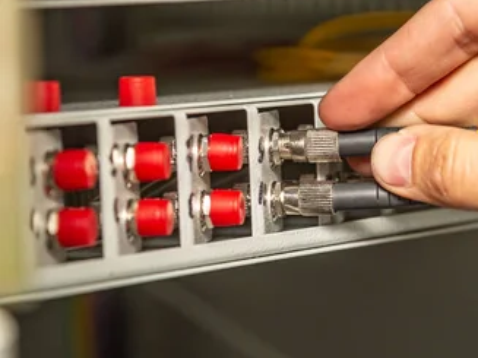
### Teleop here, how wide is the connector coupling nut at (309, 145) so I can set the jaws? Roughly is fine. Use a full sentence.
The connector coupling nut at (309, 145) is approximately 1 cm in width.

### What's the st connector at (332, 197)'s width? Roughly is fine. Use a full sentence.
The width across the st connector at (332, 197) works out to 1 cm.

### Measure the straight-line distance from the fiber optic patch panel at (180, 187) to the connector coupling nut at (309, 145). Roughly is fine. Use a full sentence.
The 3D distance between the fiber optic patch panel at (180, 187) and the connector coupling nut at (309, 145) comes to 4 cm.

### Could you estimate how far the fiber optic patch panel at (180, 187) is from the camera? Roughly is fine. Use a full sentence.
The distance between the lens and the fiber optic patch panel at (180, 187) is 48 cm.

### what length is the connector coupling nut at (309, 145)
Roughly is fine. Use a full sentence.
From one end to the other, the connector coupling nut at (309, 145) is roughly 2 cm.

